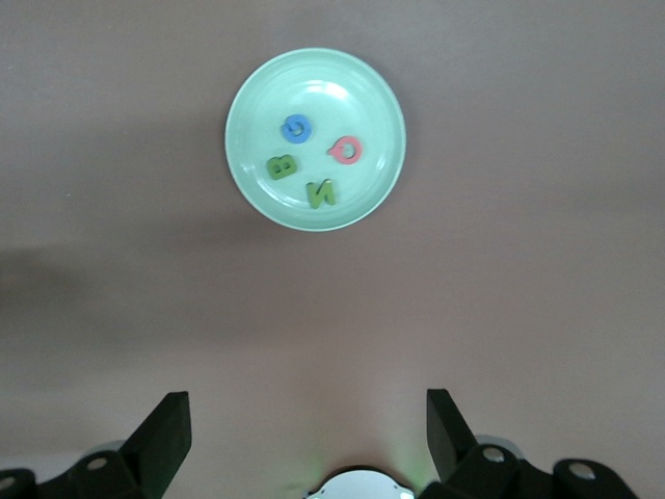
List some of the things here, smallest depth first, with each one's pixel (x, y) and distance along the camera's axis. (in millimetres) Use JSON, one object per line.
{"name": "green letter", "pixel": [278, 167], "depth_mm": 471}
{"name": "mint green plate", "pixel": [302, 187], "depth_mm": 481}
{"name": "green letter", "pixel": [316, 195], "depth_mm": 481}

